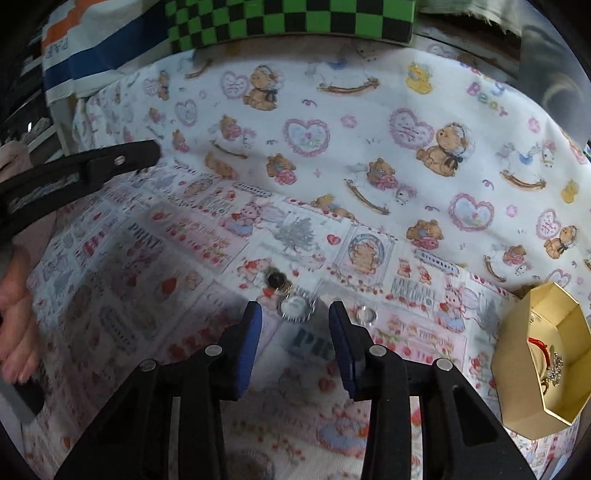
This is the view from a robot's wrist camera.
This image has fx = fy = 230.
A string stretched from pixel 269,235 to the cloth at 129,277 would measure 115 millimetres.
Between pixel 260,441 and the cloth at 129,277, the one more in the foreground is pixel 260,441.
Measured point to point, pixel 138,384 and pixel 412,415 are 132 millimetres apart.
